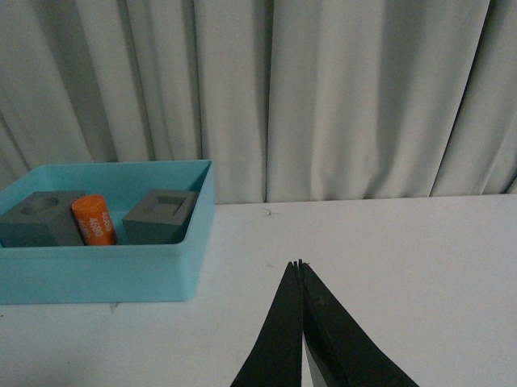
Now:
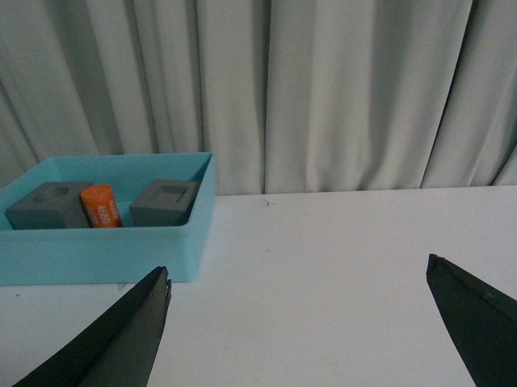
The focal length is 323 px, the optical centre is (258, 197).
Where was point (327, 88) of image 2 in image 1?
[333, 91]
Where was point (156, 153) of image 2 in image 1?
[152, 160]
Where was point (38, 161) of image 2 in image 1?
[28, 169]
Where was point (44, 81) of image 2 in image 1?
[32, 85]
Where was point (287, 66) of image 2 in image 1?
[290, 69]
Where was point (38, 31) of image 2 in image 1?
[25, 31]
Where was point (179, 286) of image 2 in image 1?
[175, 306]
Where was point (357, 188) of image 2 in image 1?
[364, 196]
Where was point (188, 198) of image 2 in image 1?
[185, 210]
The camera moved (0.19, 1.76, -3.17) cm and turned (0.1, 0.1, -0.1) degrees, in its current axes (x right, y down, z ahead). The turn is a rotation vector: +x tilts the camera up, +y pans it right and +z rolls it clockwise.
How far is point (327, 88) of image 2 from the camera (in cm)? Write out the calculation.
In image 1: (333, 91)
Lens distortion: small
With the camera's turn undone = (333, 91) rotated by (-0.1, -0.1, 0.1) degrees = (333, 92)
Disparity in x = 333 - 327 = 6 px, too small to triangulate
Depth: about 55.1 cm
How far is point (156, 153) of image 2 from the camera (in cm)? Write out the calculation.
In image 1: (152, 160)
Lens distortion: small
With the camera's turn undone = (152, 160) rotated by (-0.1, -0.1, 0.1) degrees = (151, 160)
Disparity in y = 160 - 153 = 7 px, too small to triangulate
Depth: about 62.1 cm
